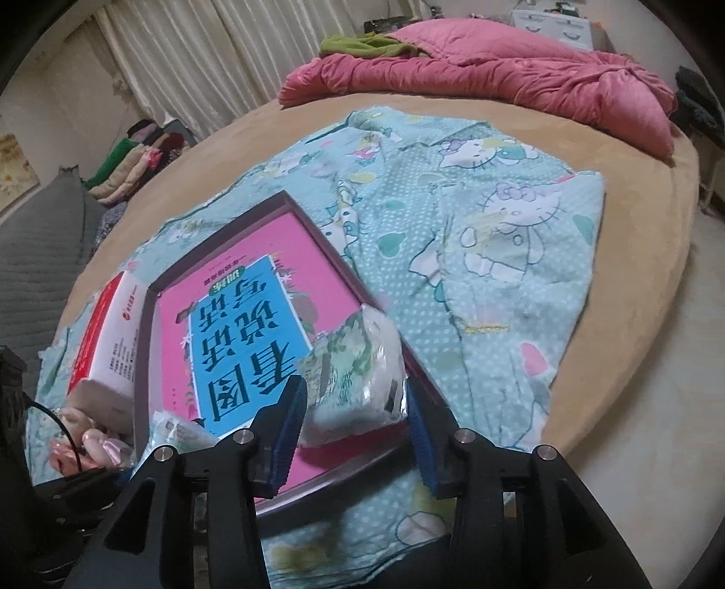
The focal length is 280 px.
[INFO] the blanket located at (499, 226) observed depth (inches): 8
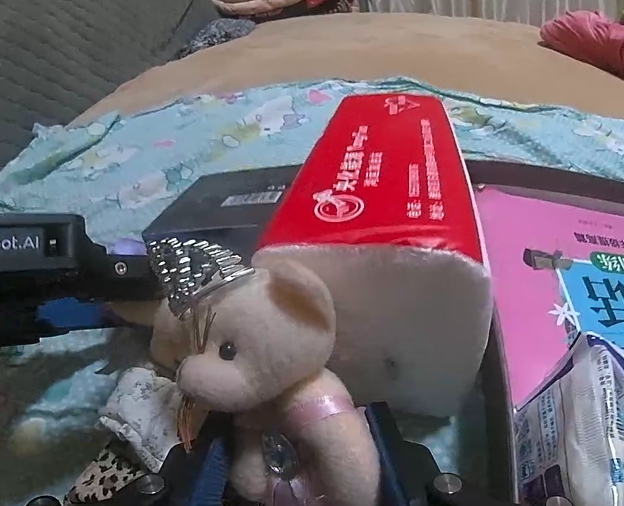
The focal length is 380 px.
[INFO] the red tissue pack located at (384, 207) observed depth (inches): 5
